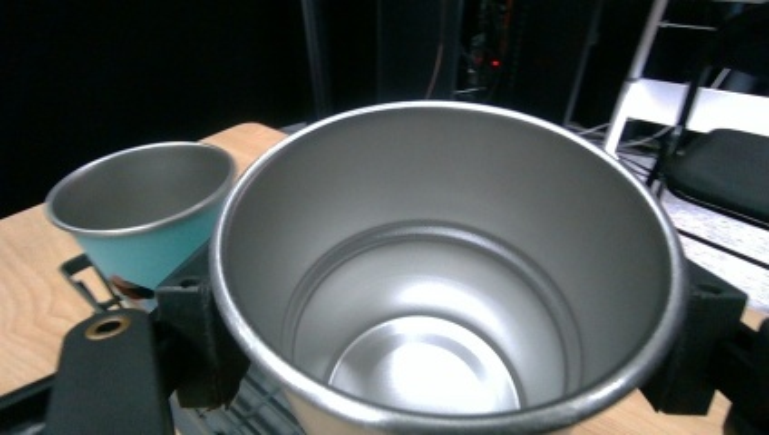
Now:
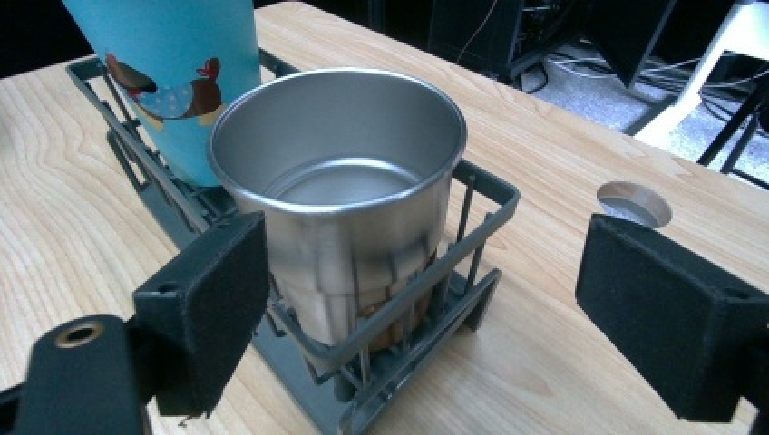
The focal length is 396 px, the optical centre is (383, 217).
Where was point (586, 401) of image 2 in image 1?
out of view
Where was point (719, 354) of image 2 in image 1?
on the gripper
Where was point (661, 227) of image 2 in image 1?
hidden
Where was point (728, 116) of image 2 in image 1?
[643, 170]
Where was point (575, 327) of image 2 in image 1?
out of view
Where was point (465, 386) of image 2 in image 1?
out of view
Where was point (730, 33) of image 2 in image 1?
[628, 104]
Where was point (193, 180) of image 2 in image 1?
hidden
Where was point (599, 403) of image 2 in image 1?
out of view
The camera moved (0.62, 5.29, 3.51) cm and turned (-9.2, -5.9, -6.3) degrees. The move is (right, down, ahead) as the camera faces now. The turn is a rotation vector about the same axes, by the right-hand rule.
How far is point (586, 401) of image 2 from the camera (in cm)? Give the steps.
In image 1: out of view, so can't triangulate
Depth by eye ≈ 18.8 cm
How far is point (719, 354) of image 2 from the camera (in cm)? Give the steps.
In image 1: it moves with the camera, so can't triangulate
Depth by eye ≈ 6.1 cm
